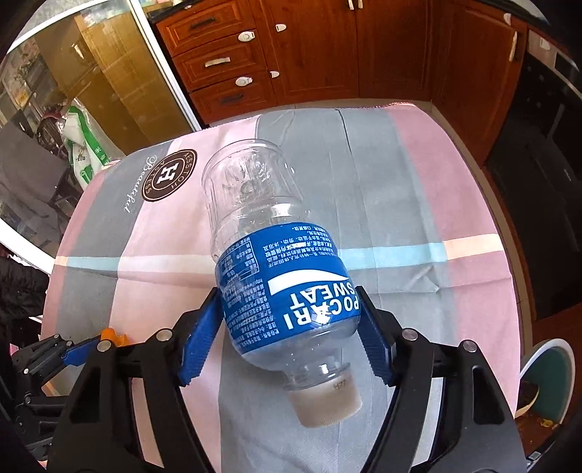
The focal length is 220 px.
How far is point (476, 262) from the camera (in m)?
0.12
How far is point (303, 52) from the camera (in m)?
0.72
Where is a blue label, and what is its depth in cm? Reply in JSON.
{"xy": [283, 279], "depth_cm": 8.0}
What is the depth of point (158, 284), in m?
0.16
